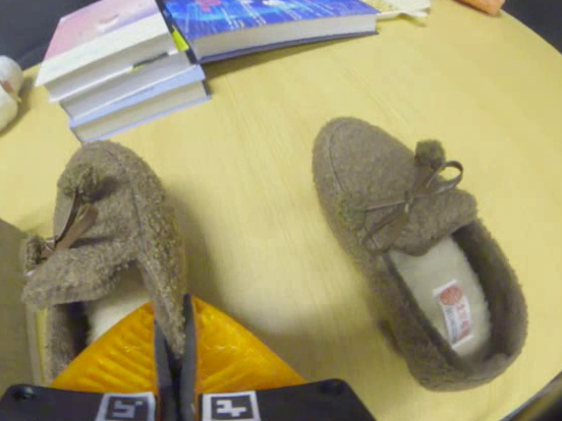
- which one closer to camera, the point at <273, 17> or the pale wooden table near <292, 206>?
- the pale wooden table near <292, 206>
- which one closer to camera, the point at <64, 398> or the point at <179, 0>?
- the point at <64, 398>
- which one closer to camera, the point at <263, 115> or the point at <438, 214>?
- the point at <438, 214>
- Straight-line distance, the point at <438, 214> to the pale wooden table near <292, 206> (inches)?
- 4.6 inches
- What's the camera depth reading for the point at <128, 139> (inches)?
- 13.1 inches
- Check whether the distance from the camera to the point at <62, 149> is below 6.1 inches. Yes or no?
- no
